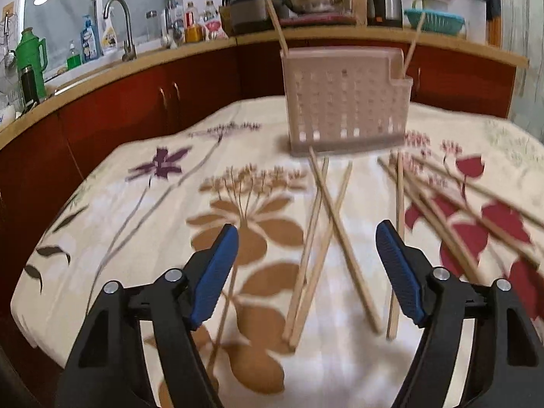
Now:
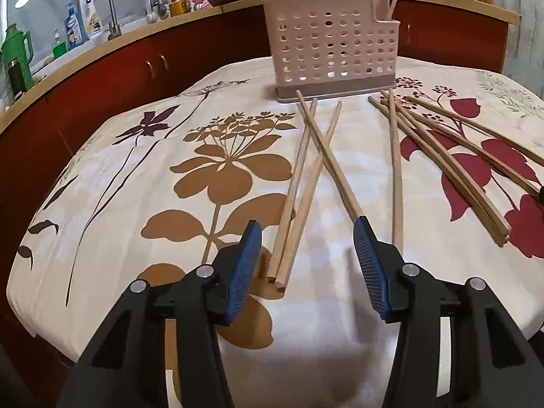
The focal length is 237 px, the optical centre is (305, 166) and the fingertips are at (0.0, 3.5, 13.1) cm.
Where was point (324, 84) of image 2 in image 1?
[337, 143]
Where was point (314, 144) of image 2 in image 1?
[325, 210]
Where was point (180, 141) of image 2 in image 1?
[195, 191]
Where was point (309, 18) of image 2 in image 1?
[325, 76]
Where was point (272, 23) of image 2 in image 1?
[289, 78]
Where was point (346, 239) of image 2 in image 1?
[351, 306]
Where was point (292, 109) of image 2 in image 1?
[305, 169]
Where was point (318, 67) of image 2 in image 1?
[331, 125]
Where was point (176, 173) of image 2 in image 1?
[192, 227]
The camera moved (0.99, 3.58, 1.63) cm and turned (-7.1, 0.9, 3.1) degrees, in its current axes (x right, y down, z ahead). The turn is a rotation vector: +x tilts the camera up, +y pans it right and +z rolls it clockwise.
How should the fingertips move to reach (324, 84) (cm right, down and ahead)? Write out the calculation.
Match in image 1: (337, 143)
Lens distortion: too large to triangulate
Depth by eye ≈ 30.5 cm
Right of the camera ≈ 2.6 cm
Down from the camera ≈ -11.0 cm
From the fingertips = (right, down, depth) - fingertips = (2.6, -11.0, 30.5) - (0.0, 3.5, 13.1) = (2.6, -14.5, 17.4) cm
Would the fingertips close on that exact spot? no
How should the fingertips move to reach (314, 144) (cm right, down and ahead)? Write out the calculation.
Match in image 1: (325, 210)
Lens distortion: small
Corrected for the turn = (325, 210) rotated by (7.1, -0.9, -3.1) degrees = (323, 179)
Disparity in y = 179 - 144 = 35 px
Pixels from centre = 179 - 166 = 13 px
Depth = (focal length * move down - pixels from centre * move ahead) / disparity = (237 * 3.58 - 13 * 1.63) / 35 = (848.46 - 21.19) / 35 = 827.27 / 35 = 23.6 cm
Right of the camera = (x - centre x) * depth / focal length = (314 - 305) * 23.6 / 237 = 0.9 cm
Down from the camera = (y - centre y) * depth / focal length = (144 - 166) * 23.6 / 237 = -2.2 cm
From the fingertips = (right, down, depth) - fingertips = (0.9, -2.2, 23.6) - (0.0, 3.5, 13.1) = (0.9, -5.7, 10.5) cm
Would the fingertips close on that exact spot? no
